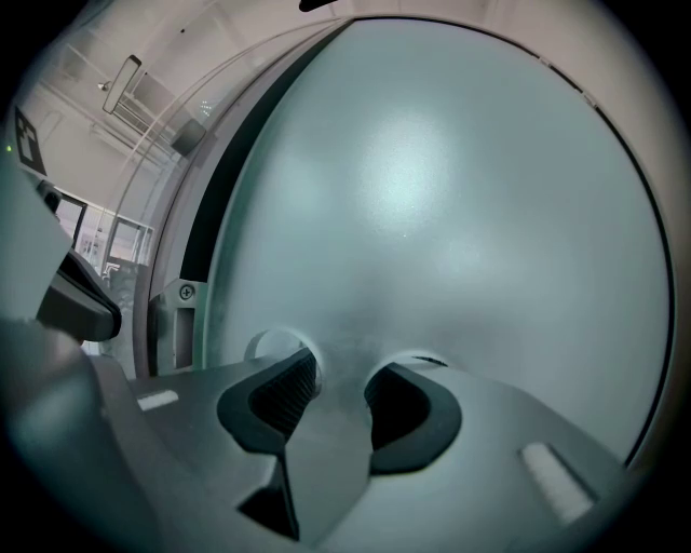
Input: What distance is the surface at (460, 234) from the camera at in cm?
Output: 8.9 cm
